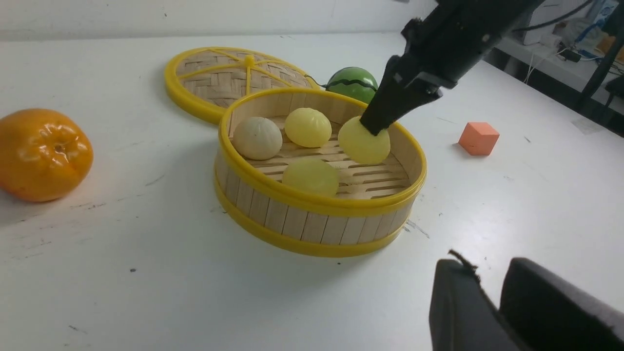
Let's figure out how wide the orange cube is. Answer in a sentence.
The breadth of the orange cube is about 4.6 cm.
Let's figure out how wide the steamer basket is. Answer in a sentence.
The breadth of the steamer basket is about 19.0 cm.
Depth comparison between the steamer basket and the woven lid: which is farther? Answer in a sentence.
When the steamer basket and the woven lid are compared by camera distance, the farther is the woven lid.
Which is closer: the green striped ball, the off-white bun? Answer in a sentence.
For the green striped ball versus the off-white bun, closer to the camera is the off-white bun.
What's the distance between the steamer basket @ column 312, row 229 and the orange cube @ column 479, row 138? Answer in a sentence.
As the crow flies, the steamer basket to the orange cube is 33.2 cm.
